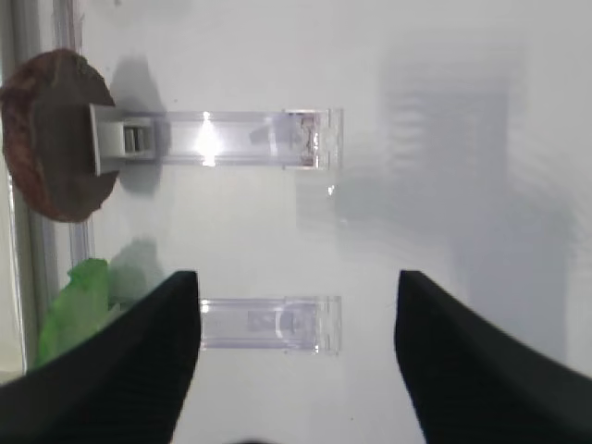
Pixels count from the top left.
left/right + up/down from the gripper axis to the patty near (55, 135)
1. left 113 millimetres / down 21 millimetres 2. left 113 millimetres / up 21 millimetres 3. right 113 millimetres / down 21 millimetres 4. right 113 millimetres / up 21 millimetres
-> 2.
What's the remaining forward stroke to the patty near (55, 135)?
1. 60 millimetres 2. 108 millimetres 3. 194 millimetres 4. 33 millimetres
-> 2.
